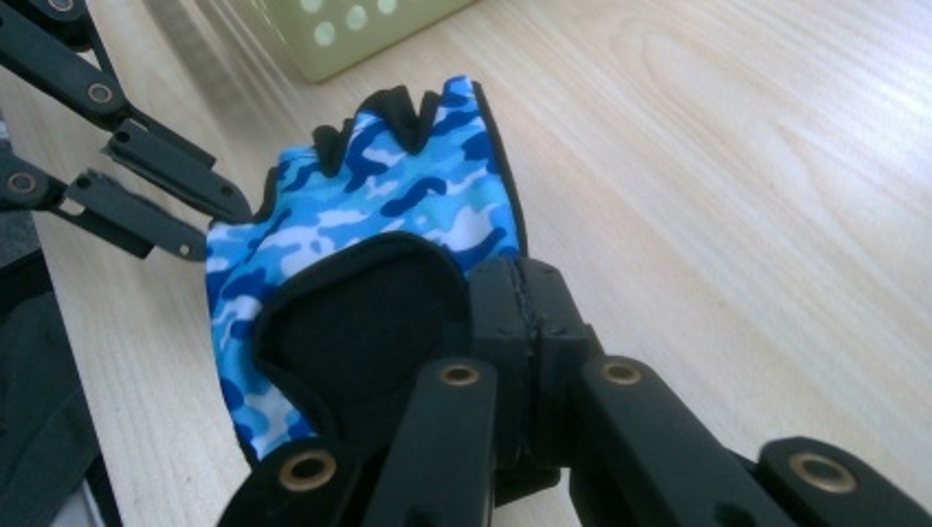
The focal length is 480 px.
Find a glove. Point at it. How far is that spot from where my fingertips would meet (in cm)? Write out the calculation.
Where the fingertips would meet: pixel (503, 291), depth: about 11.2 cm
Glove: pixel (337, 275), depth: about 10.0 cm
Forward = object depth - fingertip depth = 10.0 - 11.2 = -1.2 cm
Right of the fingertips: about -3.6 cm
Down from the fingertips: about -0.4 cm
Straight-line distance = sqrt(forward^2 + right^2 + down^2) = sqrt((-1.2)^2 + (-3.6)^2 + (-0.4)^2) = 3.8 cm
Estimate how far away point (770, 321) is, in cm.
15.0
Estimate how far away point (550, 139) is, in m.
0.189
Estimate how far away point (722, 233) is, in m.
0.165
